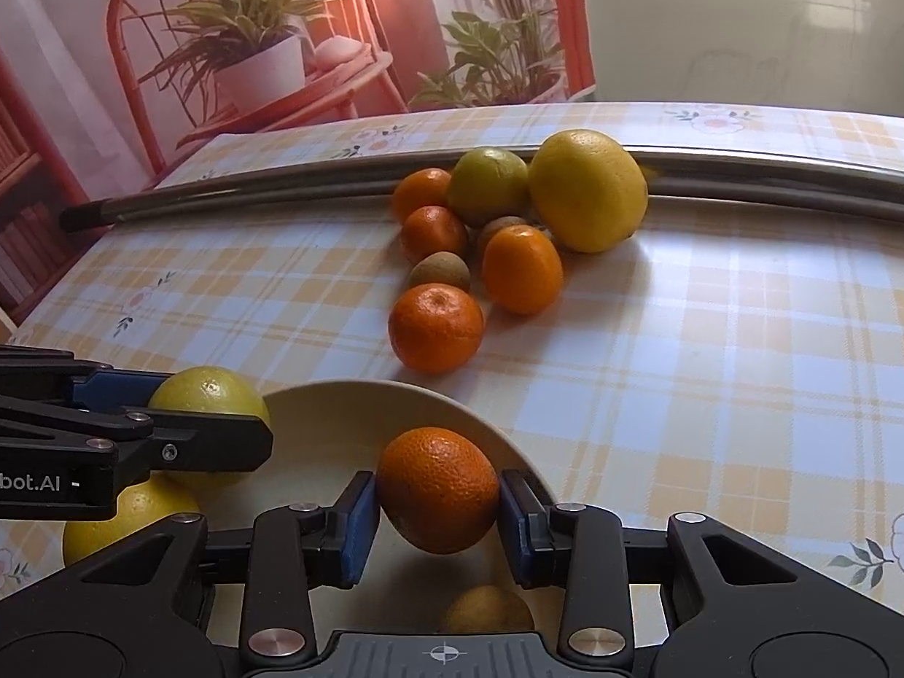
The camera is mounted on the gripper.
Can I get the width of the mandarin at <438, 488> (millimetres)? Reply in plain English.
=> The mandarin at <438, 488> is approximately 29 millimetres in width.
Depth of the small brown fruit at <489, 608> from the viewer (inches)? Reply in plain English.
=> The small brown fruit at <489, 608> sits 5.4 inches from the camera.
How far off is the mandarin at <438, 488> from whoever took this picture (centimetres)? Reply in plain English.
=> The mandarin at <438, 488> appears at a camera distance of 12.3 centimetres.
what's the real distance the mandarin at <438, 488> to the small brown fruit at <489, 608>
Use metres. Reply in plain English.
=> Going straight from the mandarin at <438, 488> to the small brown fruit at <489, 608> covers 0.044 metres.
